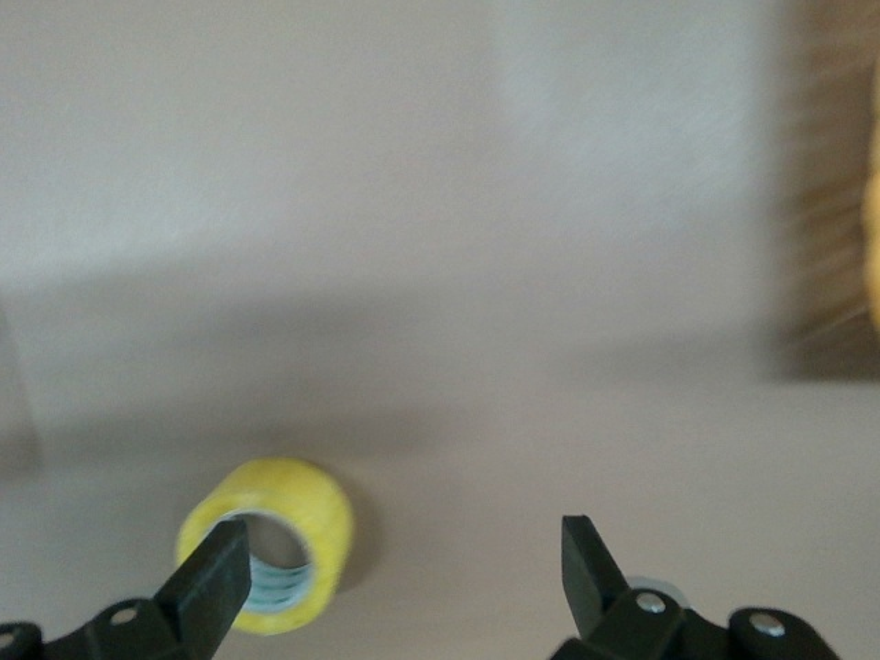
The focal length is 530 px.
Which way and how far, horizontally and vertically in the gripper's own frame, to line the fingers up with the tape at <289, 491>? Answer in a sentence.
In the gripper's frame, pointing the fingers straight at the tape at <289, 491> calls for a shift of 3.4 in to the left and 2.4 in down.

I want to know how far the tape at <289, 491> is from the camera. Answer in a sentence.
The camera is 13.3 in from the tape at <289, 491>.

